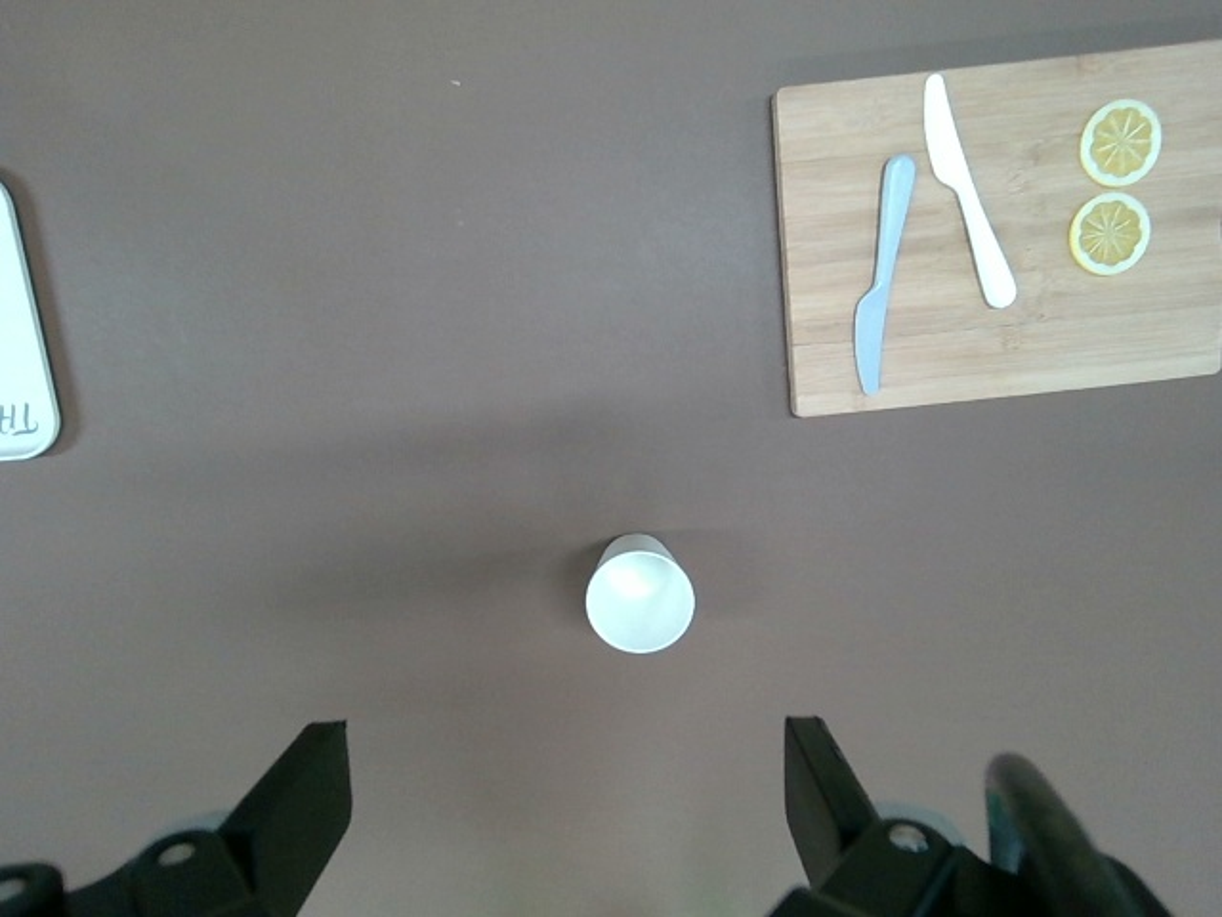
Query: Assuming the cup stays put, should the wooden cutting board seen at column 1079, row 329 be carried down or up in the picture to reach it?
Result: down
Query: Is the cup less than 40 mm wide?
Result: no
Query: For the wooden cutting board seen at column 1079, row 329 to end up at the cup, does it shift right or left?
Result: left
